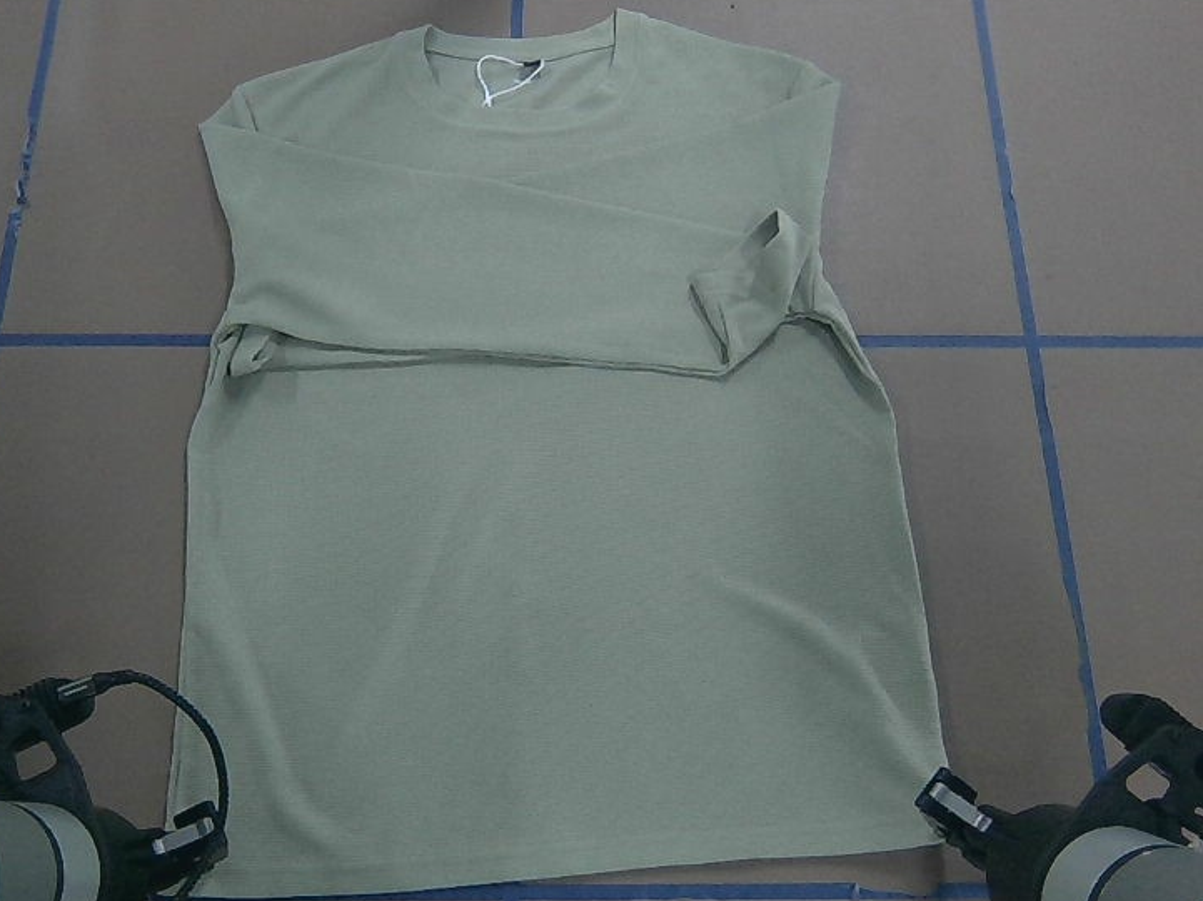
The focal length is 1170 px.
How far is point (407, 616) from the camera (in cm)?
81.8
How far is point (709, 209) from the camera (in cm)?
93.6
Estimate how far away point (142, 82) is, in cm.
98.3
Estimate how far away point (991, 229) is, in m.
0.94
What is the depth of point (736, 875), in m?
0.76
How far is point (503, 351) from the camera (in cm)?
88.5
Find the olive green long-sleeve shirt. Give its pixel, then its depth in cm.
(619, 569), 83.5 cm
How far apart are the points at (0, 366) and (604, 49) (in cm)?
55.4
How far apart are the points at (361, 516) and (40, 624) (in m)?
0.23
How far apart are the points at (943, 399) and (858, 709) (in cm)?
25.5
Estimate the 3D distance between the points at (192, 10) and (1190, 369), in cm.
87.3
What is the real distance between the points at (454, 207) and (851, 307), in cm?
32.4
